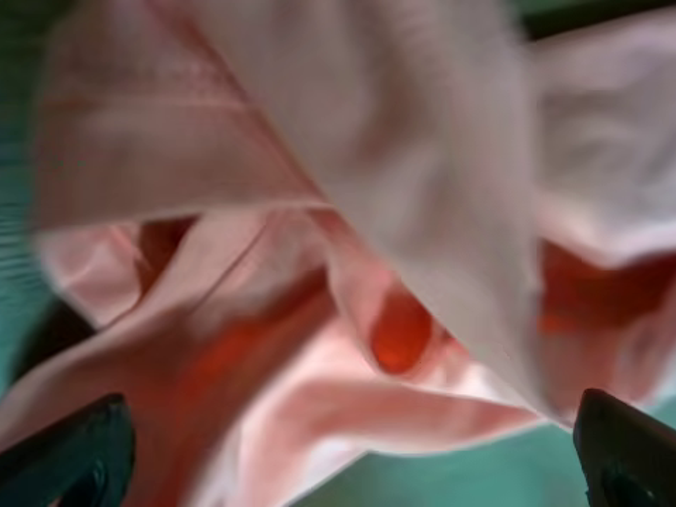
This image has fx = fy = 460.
> Camera-to-spot at x=555, y=128 range? No need to be exact.
112 millimeters
> Camera-to-spot at x=95, y=303 range? No need to be exact.
104 millimeters
> Camera-to-spot at x=620, y=242 range? No need to be exact.
124 millimeters
